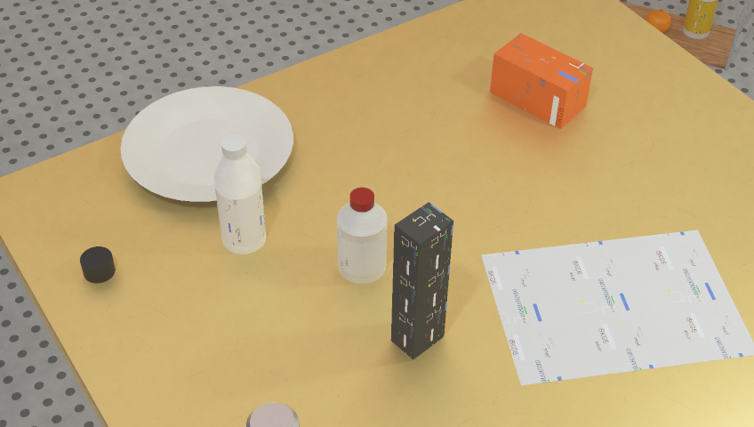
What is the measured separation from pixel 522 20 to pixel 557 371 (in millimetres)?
704

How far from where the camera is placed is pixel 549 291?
1.428 m

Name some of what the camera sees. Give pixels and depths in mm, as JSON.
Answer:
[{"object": "bottle", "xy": [239, 197], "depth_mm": 1394}]

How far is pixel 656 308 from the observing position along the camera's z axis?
141.0 centimetres

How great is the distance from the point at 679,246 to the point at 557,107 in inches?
11.00

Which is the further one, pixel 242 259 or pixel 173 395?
pixel 242 259

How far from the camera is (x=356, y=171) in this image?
5.183 ft

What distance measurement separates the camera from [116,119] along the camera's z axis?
8.683ft

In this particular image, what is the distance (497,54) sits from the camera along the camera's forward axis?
1.648 m

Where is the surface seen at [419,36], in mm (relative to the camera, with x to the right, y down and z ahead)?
(68, -284, 1800)

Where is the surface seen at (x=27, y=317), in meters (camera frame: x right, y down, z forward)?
(-0.693, 0.205, 2.230)

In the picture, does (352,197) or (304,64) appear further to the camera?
(304,64)

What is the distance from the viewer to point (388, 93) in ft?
5.573

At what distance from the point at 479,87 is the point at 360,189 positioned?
0.414 meters

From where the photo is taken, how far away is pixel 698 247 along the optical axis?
1.483m

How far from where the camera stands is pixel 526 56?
1.645 meters

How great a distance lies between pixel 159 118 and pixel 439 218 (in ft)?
1.885

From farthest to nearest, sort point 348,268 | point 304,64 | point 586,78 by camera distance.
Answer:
1. point 304,64
2. point 586,78
3. point 348,268
